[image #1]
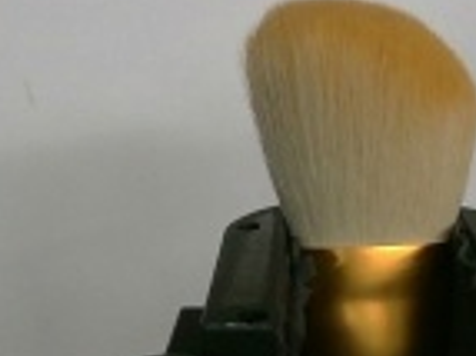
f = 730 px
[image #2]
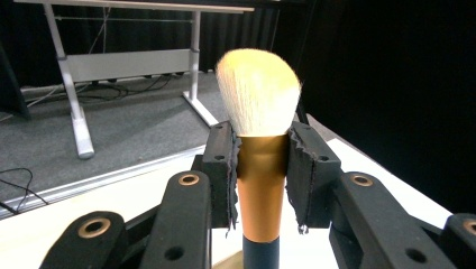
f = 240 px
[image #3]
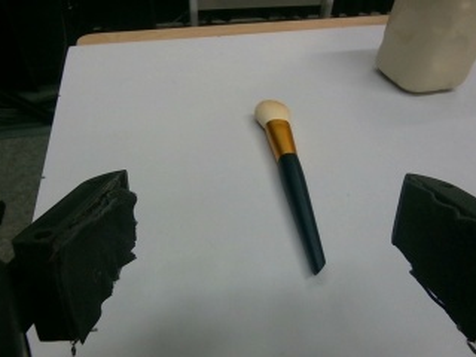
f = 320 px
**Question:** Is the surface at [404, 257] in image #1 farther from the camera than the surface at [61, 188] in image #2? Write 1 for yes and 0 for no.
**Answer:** 0

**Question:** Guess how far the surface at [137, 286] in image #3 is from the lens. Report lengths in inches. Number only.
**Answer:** 7.4

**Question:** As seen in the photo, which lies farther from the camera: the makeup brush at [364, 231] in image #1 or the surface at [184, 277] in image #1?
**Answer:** surface at [184, 277] in image #1

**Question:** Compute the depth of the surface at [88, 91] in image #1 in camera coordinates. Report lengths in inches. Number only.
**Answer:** 8.8

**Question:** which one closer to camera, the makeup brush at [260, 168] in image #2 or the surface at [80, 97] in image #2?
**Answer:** makeup brush at [260, 168] in image #2

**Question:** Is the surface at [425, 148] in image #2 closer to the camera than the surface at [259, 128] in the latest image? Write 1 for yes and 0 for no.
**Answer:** 0

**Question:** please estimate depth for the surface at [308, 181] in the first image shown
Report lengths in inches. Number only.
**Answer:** 3.1

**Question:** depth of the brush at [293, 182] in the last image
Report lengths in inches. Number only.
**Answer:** 9.3

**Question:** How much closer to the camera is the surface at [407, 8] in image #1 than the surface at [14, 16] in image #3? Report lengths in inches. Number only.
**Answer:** 36.9

